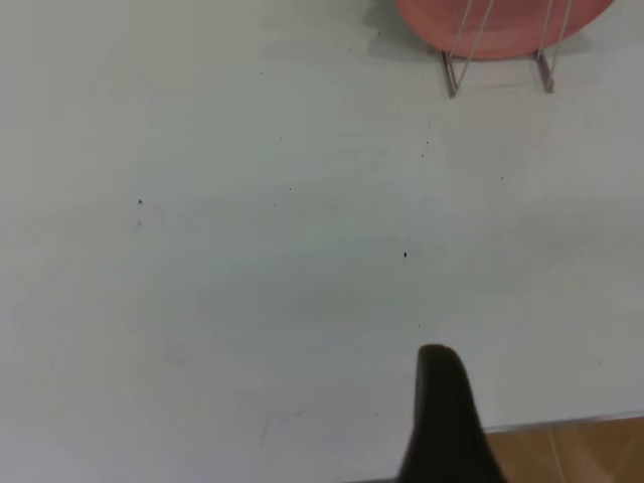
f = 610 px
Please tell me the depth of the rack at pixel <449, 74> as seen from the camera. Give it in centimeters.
54.4cm
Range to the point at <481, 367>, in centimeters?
42.8cm
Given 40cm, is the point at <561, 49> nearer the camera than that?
no
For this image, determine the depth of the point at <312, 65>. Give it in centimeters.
55.4cm
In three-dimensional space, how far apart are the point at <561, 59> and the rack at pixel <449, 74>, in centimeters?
10.3cm
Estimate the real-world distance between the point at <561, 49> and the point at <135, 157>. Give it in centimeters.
38.6cm
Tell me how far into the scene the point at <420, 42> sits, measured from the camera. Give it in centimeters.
56.3cm
